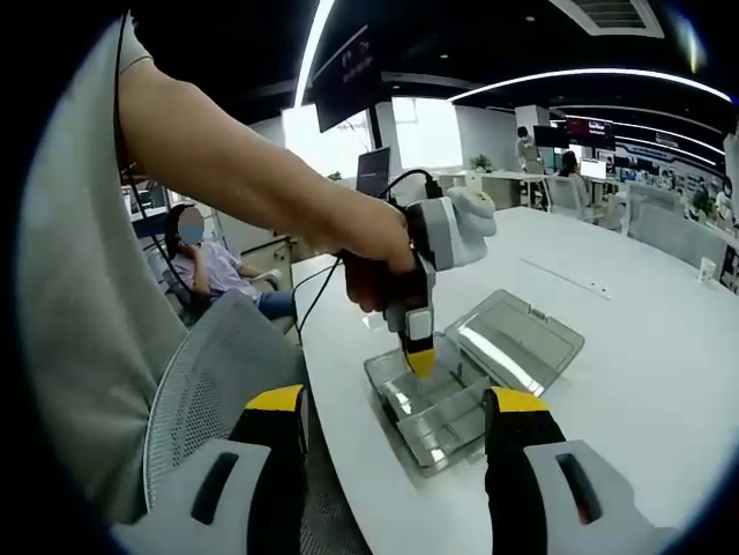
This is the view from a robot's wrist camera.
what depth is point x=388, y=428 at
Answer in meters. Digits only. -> 0.253
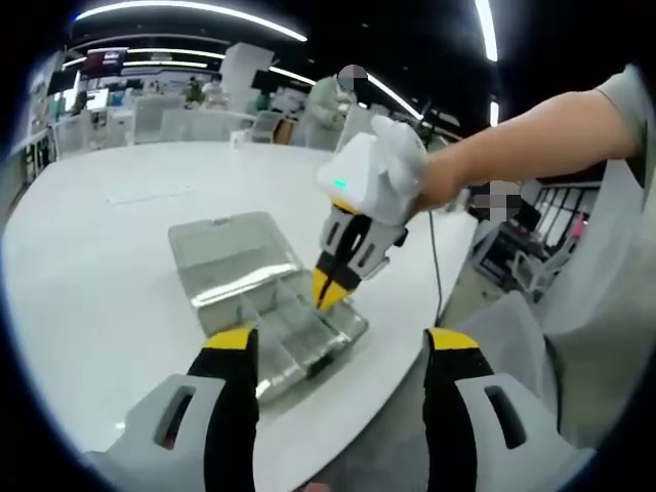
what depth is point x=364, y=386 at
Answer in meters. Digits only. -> 0.217
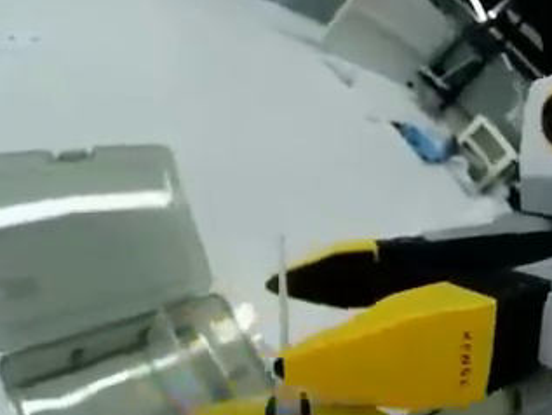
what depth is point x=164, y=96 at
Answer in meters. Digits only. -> 0.458
